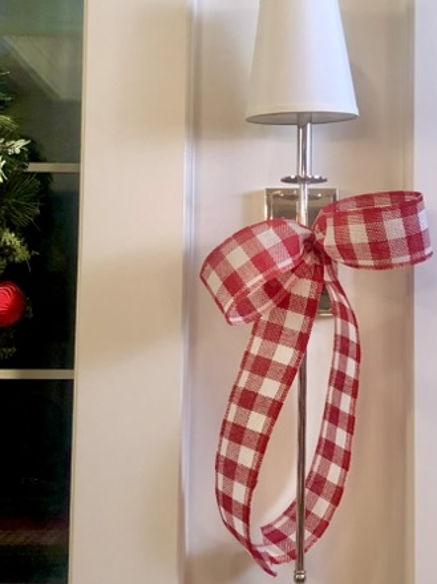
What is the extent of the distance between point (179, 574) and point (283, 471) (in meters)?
0.20

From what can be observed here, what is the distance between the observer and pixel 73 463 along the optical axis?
4.45 feet

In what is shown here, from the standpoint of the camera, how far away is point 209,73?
1401mm

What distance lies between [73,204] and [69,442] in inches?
14.8

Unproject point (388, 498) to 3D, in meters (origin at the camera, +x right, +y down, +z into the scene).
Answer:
(0.25, 0.30, 1.39)

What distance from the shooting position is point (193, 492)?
4.59 ft

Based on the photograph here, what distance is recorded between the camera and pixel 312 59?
1.20 metres

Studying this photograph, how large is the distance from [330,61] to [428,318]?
1.28 ft

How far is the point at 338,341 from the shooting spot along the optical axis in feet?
4.24

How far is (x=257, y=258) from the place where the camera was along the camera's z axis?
4.06ft

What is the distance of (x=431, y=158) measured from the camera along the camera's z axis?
1327mm

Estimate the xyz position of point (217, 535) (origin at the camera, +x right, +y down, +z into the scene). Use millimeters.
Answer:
(0, 350, 1400)

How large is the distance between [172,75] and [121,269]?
287 millimetres

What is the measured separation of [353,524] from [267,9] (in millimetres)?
744

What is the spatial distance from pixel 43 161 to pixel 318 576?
0.76 m

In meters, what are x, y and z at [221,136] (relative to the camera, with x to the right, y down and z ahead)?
(0.00, -0.23, 1.40)

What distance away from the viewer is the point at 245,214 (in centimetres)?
140

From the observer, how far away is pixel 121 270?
1353 millimetres
